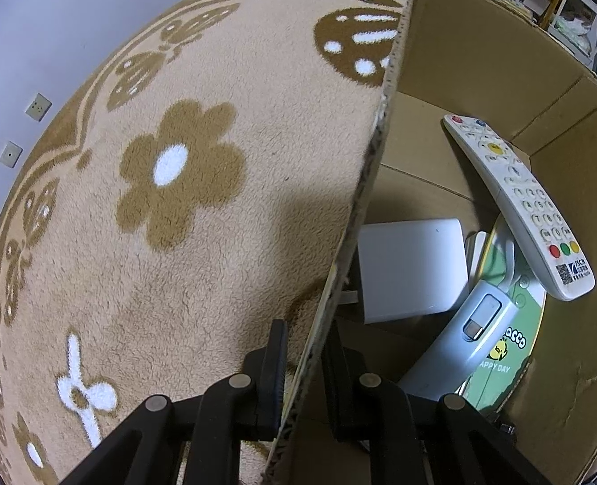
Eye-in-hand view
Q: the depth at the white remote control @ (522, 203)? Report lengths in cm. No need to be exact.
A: 10
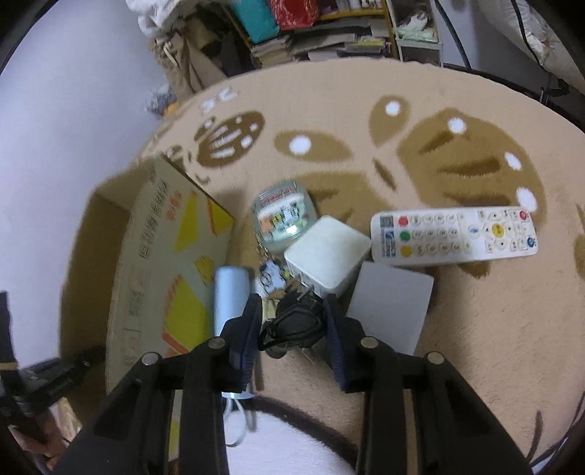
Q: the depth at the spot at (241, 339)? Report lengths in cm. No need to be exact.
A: 8
